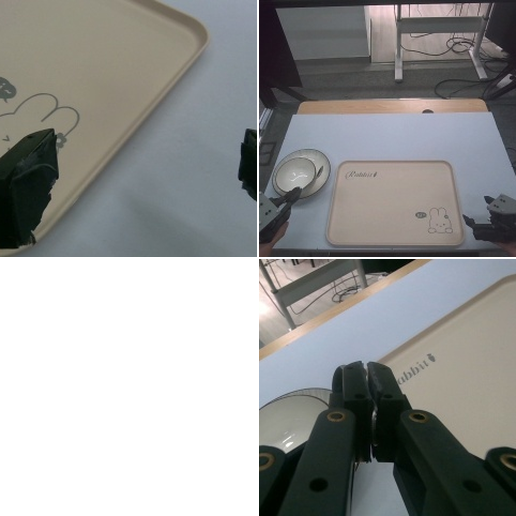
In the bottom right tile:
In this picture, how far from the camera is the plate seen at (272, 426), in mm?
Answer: roughly 239 mm
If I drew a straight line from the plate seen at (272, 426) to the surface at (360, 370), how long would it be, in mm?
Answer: roughly 176 mm
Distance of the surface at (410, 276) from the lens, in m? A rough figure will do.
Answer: roughly 0.59 m
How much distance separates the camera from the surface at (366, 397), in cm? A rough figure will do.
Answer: roughly 9 cm
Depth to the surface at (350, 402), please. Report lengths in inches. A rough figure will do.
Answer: roughly 3 in
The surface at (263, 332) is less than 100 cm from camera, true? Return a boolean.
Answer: false
